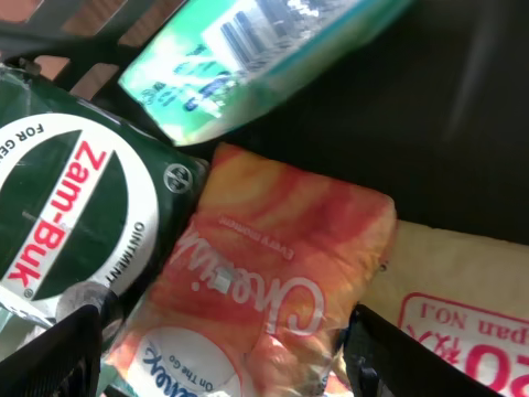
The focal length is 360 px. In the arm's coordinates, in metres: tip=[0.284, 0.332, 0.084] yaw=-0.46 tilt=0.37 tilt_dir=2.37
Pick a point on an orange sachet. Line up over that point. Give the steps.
Orange sachet: pixel (282, 275)
Spot straight below the gripper: (214, 325)
Gap right in the picture ≈ 0.017 m
Gap up in the picture ≈ 0.018 m
Picture right, in the arm's axes = (cos(yaw), sin(yaw)) = (cos(-0.46), sin(-0.46)) = (0.896, -0.444)
Picture up, in the arm's axes = (-sin(yaw), cos(yaw)) = (0.444, 0.896)
Move = gap right × picture right + gap up × picture up = 0.017 × (0.896, -0.444) + 0.018 × (0.444, 0.896) = (0.023, 0.009) m
Target = tip + move = (0.284, 0.332) + (0.023, 0.009) = (0.307, 0.341) m
Length of the move = √(0.023² + 0.009²) = 0.025 m
Lined up before moving (within 0.02 m)? 0.025 ≥ 0.02, so no
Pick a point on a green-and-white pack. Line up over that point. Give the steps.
Green-and-white pack: pixel (248, 55)
Spot straight below the gripper: (214, 325)
Gap right in the picture ≈ 0.002 m
Gap up in the picture ≈ 0.067 m
Picture right, in the arm's axes = (cos(yaw), sin(yaw)) = (cos(-0.46), sin(-0.46)) = (0.896, -0.444)
Picture up, in the arm's axes = (-sin(yaw), cos(yaw)) = (0.444, 0.896)
Move = gap right × picture right + gap up × picture up = 0.002 × (0.896, -0.444) + 0.067 × (0.444, 0.896) = (0.032, 0.059) m
Target = tip + move = (0.284, 0.332) + (0.032, 0.059) = (0.316, 0.391) m
Length of the move = √(0.032² + 0.059²) = 0.067 m
Lined up before moving (within 0.02 m)? 0.067 ≥ 0.02, so no
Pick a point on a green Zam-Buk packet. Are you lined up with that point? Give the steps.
Green Zam-Buk packet: pixel (52, 210)
Spot straight below the gripper: (214, 325)
Gap right in the picture ≈ -0.046 m
Gap up in the picture ≈ 0.027 m
Picture right, in the arm's axes = (cos(yaw), sin(yaw)) = (cos(-0.46), sin(-0.46)) = (0.896, -0.444)
Picture up, in the arm's axes = (-sin(yaw), cos(yaw)) = (0.444, 0.896)
Move = gap right × picture right + gap up × picture up = -0.046 × (0.896, -0.444) + 0.027 × (0.444, 0.896) = (-0.029, 0.045) m
Target = tip + move = (0.284, 0.332) + (-0.029, 0.045) = (0.255, 0.377) m
Length of the move = √((-0.029)² + 0.045²) = 0.054 m
Lined up (within 0.02 m)? 0.054 ≥ 0.02, so no
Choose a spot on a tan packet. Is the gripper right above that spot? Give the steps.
Tan packet: pixel (481, 298)
Spot straight below the gripper: (214, 325)
Gap right in the picture ≈ 0.066 m
Gap up in the picture ≈ 0.007 m
Picture right, in the arm's axes = (cos(yaw), sin(yaw)) = (cos(-0.46), sin(-0.46)) = (0.896, -0.444)
Picture up, in the arm's axes = (-sin(yaw), cos(yaw)) = (0.444, 0.896)
Move = gap right × picture right + gap up × picture up = 0.066 × (0.896, -0.444) + 0.007 × (0.444, 0.896) = (0.062, -0.023) m
Target = tip + move = (0.284, 0.332) + (0.062, -0.023) = (0.346, 0.309) m
Length of the move = √(0.062² + (-0.023)²) = 0.066 m
Lined up (within 0.02 m)? 0.066 ≥ 0.02, so no
